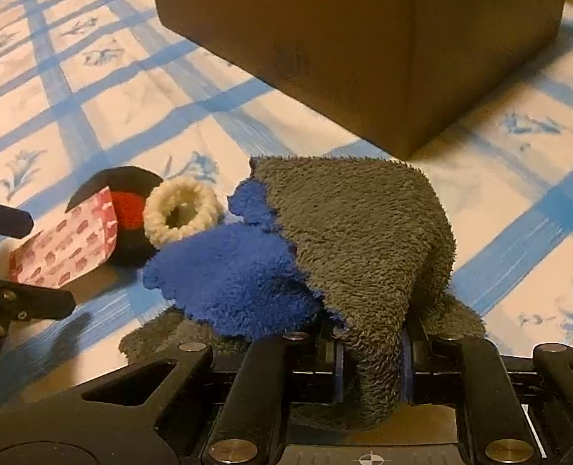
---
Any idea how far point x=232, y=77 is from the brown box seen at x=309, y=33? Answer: About 11.3 cm.
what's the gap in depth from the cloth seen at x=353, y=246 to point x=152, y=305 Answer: About 12.8 cm.
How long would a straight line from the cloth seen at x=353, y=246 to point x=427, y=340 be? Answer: About 3.4 cm.
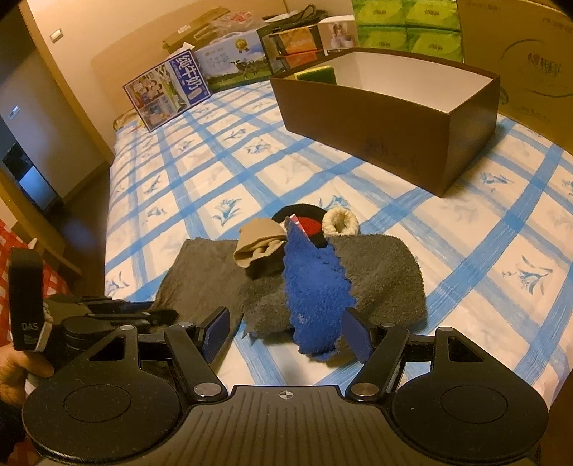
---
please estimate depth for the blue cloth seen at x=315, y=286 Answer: About 22.1 cm.
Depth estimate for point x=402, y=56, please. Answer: About 39.8 cm.
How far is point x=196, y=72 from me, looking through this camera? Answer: About 80.1 cm.
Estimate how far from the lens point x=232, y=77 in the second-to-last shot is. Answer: About 37.8 cm.
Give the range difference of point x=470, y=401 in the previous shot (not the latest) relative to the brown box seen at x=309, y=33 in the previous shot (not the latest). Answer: About -21.5 cm.
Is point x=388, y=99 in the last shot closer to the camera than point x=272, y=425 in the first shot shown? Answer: Nope.
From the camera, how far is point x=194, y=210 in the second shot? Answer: About 41.9 cm.
